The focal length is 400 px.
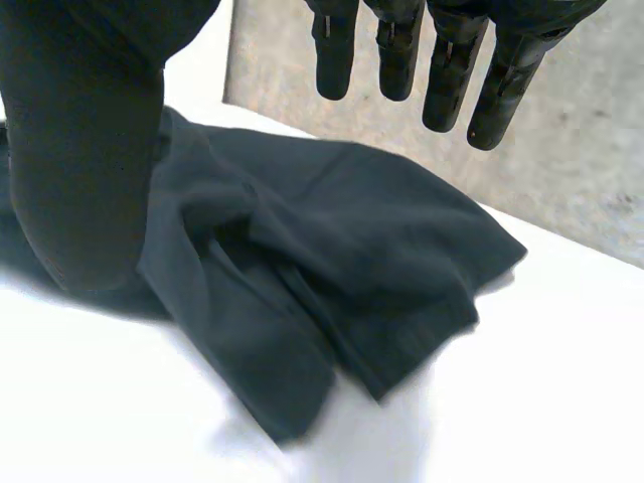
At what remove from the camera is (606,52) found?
49.1 centimetres

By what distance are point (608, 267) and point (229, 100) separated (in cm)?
78.1

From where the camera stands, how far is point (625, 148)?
502 millimetres

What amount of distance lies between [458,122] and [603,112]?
187 millimetres

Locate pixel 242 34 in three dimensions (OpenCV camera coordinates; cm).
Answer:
(-16.3, -43.5, 84.2)

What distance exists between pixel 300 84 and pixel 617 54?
0.51 m

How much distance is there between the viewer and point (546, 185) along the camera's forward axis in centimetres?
56.5

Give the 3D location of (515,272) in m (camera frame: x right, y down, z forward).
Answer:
(0.203, 0.035, 0.406)

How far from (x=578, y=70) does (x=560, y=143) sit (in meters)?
0.09

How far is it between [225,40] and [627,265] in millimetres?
825

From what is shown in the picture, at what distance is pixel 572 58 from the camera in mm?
513

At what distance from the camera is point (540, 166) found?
1.852 feet

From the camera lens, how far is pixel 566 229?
564 millimetres

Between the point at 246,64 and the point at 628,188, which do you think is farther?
the point at 246,64

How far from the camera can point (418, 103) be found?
64.8 centimetres

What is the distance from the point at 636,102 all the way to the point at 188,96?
2.485 feet

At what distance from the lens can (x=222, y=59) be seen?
2.818 feet

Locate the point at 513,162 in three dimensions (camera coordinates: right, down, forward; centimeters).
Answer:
(28.9, -11.2, 58.4)

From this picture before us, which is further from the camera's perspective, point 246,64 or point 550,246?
point 246,64

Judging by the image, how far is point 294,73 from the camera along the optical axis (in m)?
0.78

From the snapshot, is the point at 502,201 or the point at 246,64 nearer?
the point at 502,201
